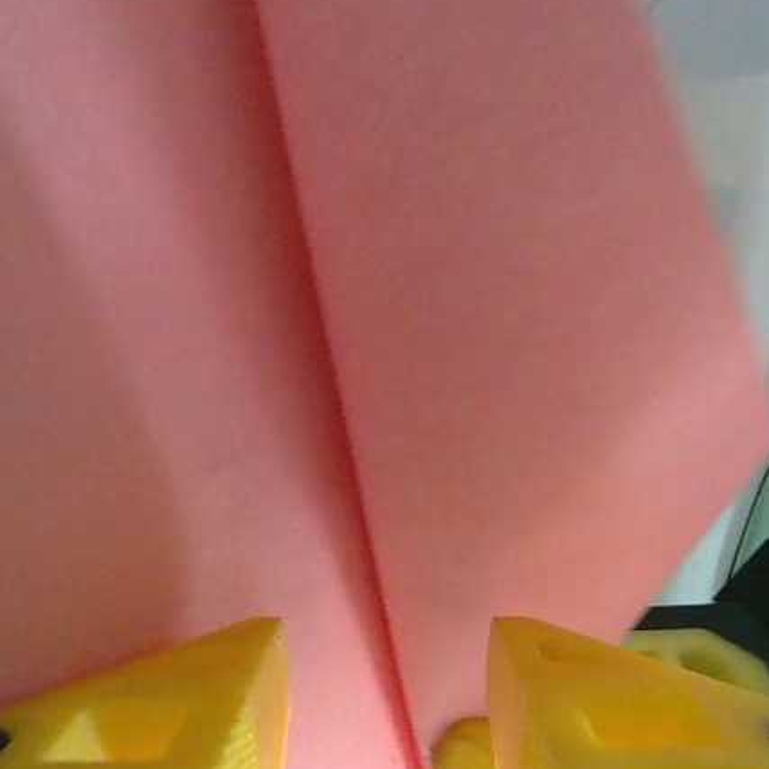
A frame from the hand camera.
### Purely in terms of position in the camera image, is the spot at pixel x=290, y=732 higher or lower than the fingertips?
lower

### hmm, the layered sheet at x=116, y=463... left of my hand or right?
left

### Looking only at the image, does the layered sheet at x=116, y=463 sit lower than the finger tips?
no

